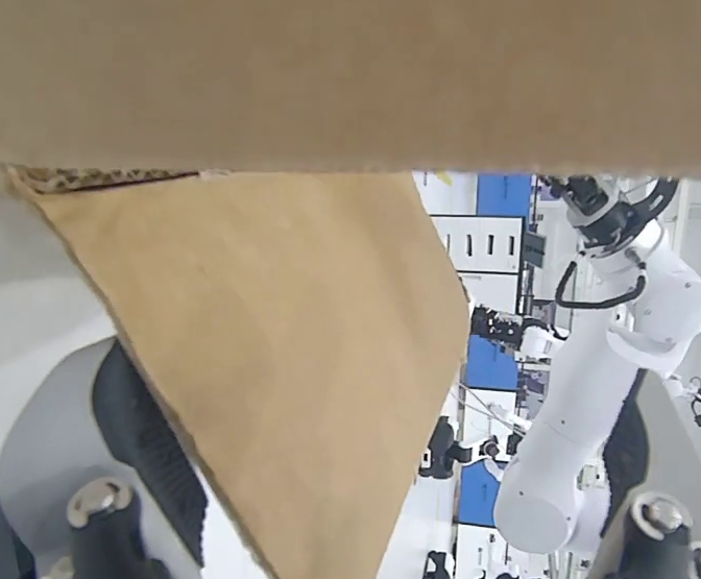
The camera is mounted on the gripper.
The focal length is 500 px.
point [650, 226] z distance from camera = 47 cm
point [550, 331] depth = 221 cm
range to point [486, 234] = 320 cm
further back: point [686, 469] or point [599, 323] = point [599, 323]
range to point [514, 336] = 229 cm
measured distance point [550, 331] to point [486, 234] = 113 cm
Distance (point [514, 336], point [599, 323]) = 185 cm
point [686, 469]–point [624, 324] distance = 47 cm
